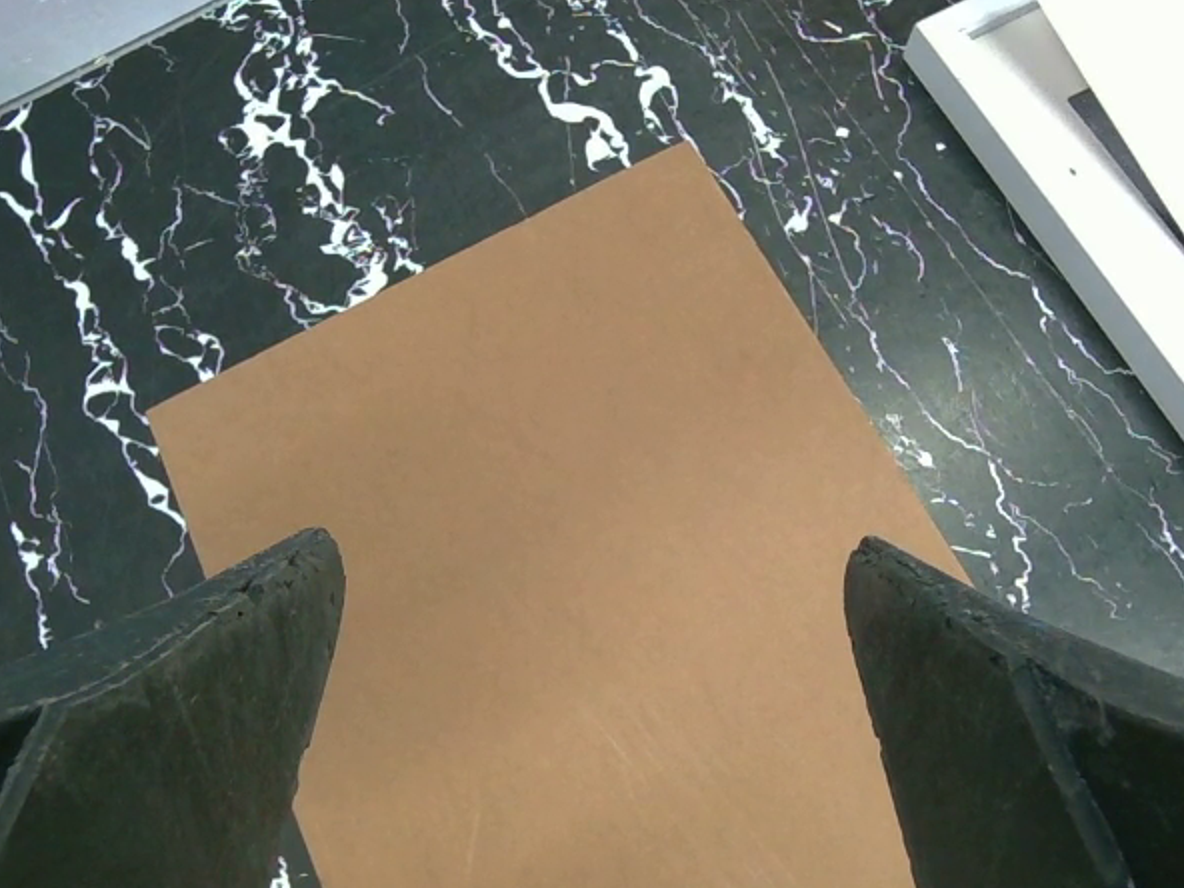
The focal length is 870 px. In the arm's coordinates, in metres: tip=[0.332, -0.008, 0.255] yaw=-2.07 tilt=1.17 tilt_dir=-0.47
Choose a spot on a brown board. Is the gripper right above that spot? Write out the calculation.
Brown board: at (569, 437)
Where the gripper would land: (637, 639)
Offset right in the picture ≈ -0.031 m
Offset up in the picture ≈ 0.092 m
Picture right, in the arm's axes = (cos(yaw), sin(yaw)) = (cos(-2.07), sin(-2.07)) = (-0.479, -0.878)
Picture up, in the arm's axes = (-sin(yaw), cos(yaw)) = (0.878, -0.479)
Move = offset right · picture right + offset up · picture up = -0.031 · (-0.479, -0.878) + 0.092 · (0.878, -0.479) = (0.096, -0.017) m
Target = tip + move = (0.332, -0.008) + (0.096, -0.017) = (0.428, -0.025) m
Length of the move = √(0.096² + (-0.017)²) = 0.097 m
Lined up (within 0.02 m)? 0.097 ≥ 0.02, so no
